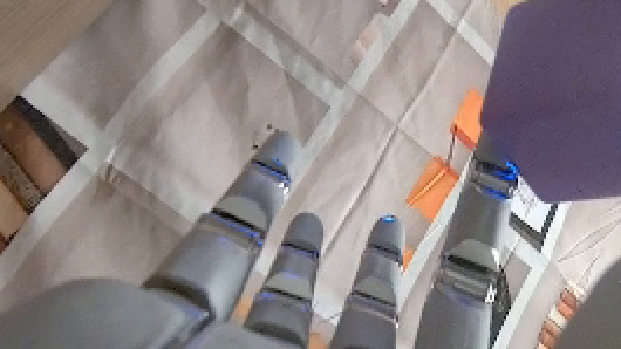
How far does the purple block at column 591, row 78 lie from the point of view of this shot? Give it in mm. about 109 mm
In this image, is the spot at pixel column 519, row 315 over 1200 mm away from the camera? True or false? false
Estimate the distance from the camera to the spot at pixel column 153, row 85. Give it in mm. about 547 mm
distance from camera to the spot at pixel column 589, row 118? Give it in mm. about 111 mm
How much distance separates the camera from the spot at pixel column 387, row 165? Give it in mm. about 574 mm
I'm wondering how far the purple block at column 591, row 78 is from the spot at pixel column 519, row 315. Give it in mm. about 529 mm
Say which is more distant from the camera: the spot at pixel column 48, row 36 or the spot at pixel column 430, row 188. the spot at pixel column 430, row 188
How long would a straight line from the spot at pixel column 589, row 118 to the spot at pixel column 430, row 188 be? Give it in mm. about 472 mm
